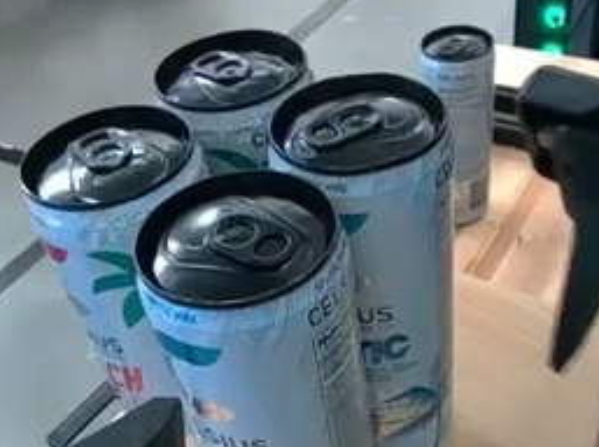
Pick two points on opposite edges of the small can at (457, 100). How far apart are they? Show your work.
Real size ≈ 15.9 cm
Edge pixels: (457, 26), (457, 224)
Apparent size = 224 - 26 = 198 px
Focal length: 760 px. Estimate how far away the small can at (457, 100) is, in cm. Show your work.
Distance = focal length * real size / apparent size = 760 * 15.9 / 198 = 61.0 cm
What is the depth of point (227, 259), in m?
0.19
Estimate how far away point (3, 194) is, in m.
2.33
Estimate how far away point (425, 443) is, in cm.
30.4
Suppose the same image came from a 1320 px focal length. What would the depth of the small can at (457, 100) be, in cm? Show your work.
Distance = focal length * real size / apparent size = 1320 * 15.9 / 198 = 106.0 cm
